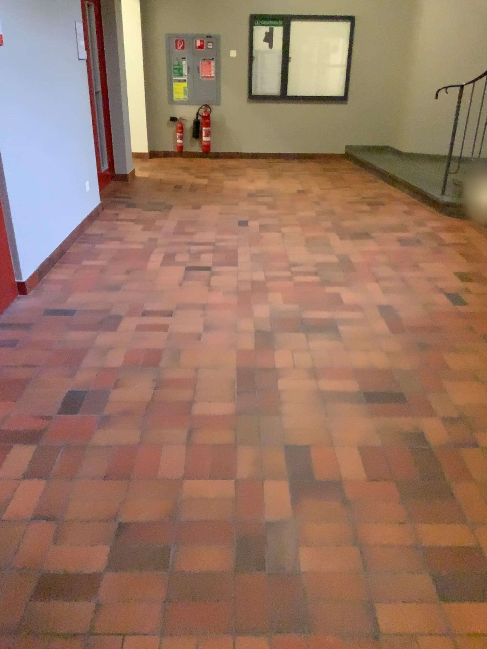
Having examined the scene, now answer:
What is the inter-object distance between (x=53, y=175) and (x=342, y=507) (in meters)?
3.30

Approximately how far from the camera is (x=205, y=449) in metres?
2.22

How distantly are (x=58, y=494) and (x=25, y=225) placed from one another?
2121 mm

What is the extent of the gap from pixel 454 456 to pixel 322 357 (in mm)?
908

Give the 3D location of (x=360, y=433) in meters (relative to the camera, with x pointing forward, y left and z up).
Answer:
(2.31, -0.51, -0.50)

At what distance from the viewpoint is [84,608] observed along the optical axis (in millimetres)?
1562

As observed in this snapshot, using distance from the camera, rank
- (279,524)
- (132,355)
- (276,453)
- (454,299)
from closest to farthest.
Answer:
(279,524) → (276,453) → (132,355) → (454,299)

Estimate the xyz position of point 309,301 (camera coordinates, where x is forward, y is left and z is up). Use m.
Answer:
(3.57, -0.44, 0.10)

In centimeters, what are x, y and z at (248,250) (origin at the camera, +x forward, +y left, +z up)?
(447, -5, 55)

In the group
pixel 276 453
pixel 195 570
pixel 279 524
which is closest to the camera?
pixel 195 570

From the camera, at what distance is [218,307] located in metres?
3.47

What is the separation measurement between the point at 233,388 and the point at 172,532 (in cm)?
92

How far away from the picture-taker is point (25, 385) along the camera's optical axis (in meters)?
2.61

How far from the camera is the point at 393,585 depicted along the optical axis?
5.38ft

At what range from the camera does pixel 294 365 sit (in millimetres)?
2826

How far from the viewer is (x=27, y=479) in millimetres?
2029

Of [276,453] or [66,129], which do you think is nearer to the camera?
[276,453]

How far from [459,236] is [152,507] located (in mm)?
4103

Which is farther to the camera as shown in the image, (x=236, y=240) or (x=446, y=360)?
(x=236, y=240)

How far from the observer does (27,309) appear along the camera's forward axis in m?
3.38

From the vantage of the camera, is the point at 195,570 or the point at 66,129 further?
the point at 66,129

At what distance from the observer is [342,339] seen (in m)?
3.09

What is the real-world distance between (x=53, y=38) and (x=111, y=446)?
128 inches
